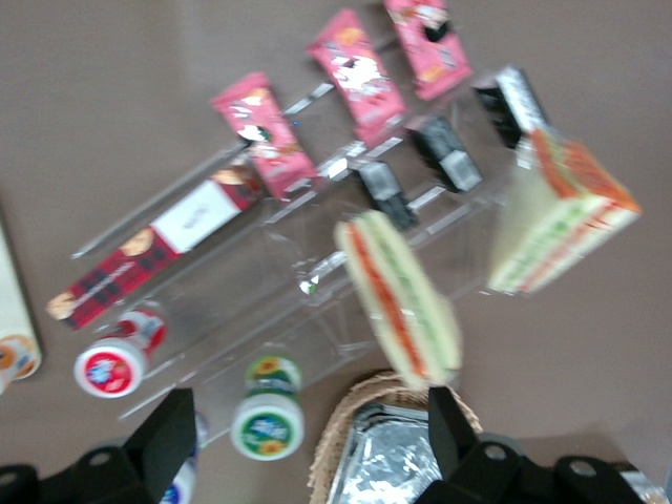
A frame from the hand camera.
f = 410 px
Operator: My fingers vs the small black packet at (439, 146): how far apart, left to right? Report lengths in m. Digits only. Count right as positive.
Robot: +0.096
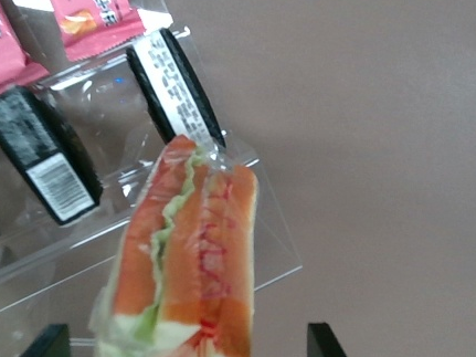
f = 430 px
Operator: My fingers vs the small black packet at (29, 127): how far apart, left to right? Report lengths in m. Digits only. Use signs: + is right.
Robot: -0.086
